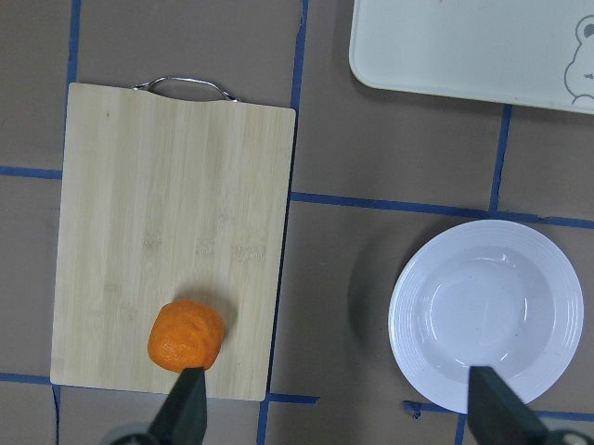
how far should the hand go to the side and up or down to be in front of the bamboo cutting board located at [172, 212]
A: 15 cm left and 3 cm up B: 15 cm right and 3 cm up C: 15 cm right and 3 cm down D: 15 cm left and 3 cm down
A
Of the orange and the white round plate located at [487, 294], which do my fingertips lie closer to?
A: the orange B: the white round plate
A
how far do the fingers have to go forward to get to the bamboo cutting board
A: 15 cm B: 65 cm C: 8 cm D: 32 cm
D
